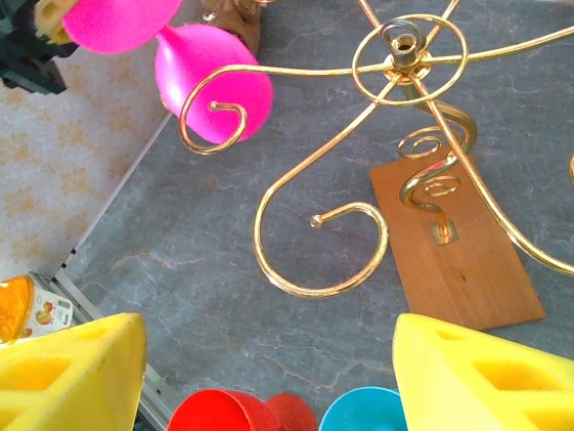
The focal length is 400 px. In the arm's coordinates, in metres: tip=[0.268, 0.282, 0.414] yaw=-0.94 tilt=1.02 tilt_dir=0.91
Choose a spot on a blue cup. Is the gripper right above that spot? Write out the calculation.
Blue cup: at (368, 407)
Going straight down, the gripper lands at: (427, 386)
Gap right in the picture ≈ -0.037 m
Gap up in the picture ≈ -0.018 m
Picture right, in the arm's axes = (cos(yaw), sin(yaw)) = (cos(-0.94), sin(-0.94)) = (0.590, -0.808)
Picture up, in the arm's axes = (-sin(yaw), cos(yaw)) = (0.808, 0.590)
Move = gap right × picture right + gap up × picture up = -0.037 × (0.590, -0.808) + (-0.018) × (0.808, 0.590) = (-0.036, 0.019) m
Target = tip + move = (0.268, 0.282) + (-0.036, 0.019) = (0.232, 0.301) m
Distance to move = √((-0.036)² + 0.019²) = 0.041 m
Lined up (within 0.02 m)? 0.041 ≥ 0.02, so no
